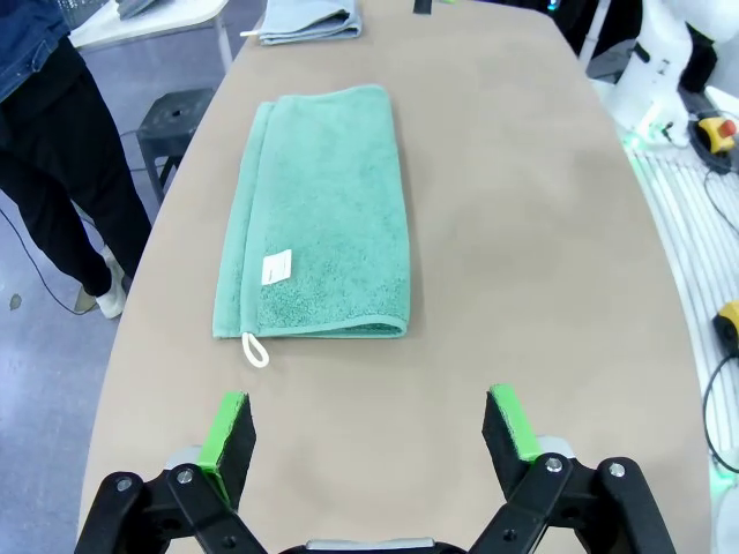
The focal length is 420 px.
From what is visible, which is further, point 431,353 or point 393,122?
point 393,122

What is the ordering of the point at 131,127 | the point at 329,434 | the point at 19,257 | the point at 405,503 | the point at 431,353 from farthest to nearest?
the point at 131,127 → the point at 19,257 → the point at 431,353 → the point at 329,434 → the point at 405,503

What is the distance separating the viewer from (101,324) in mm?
1322

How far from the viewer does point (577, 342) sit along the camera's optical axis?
0.360 m

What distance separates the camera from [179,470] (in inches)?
3.61

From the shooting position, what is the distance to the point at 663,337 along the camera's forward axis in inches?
14.17

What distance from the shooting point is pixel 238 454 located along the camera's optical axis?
11.5 centimetres

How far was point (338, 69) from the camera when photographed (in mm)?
570

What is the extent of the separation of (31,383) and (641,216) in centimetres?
184.2

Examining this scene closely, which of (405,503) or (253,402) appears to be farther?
(253,402)

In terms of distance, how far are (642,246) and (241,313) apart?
443 mm

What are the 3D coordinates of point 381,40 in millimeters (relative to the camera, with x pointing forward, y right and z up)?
(618, 21, 405)

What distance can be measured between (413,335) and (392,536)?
0.171m

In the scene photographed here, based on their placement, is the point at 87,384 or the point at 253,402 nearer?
the point at 253,402

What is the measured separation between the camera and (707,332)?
1.679 ft

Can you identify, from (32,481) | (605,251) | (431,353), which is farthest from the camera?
(32,481)

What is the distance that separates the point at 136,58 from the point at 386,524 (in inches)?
119.69

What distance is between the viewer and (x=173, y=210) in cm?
43.7

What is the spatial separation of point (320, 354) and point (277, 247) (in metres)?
0.119

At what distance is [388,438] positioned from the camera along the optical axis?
0.320 metres

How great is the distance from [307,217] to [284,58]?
0.344 metres

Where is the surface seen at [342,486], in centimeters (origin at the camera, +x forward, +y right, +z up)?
(30.0, -2.1, -15.8)

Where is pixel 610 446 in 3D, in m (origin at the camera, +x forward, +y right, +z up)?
(0.309, 0.213, -0.144)
